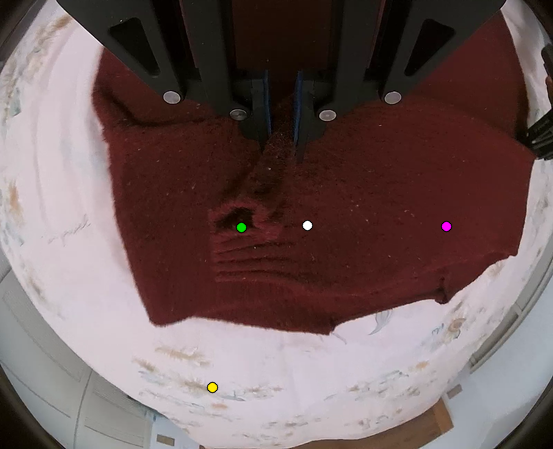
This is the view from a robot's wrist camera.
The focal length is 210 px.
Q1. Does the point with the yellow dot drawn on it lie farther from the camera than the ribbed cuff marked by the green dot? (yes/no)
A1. Yes.

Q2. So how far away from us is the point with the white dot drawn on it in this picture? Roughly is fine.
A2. 13cm.

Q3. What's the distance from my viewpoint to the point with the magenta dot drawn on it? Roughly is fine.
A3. 15cm.

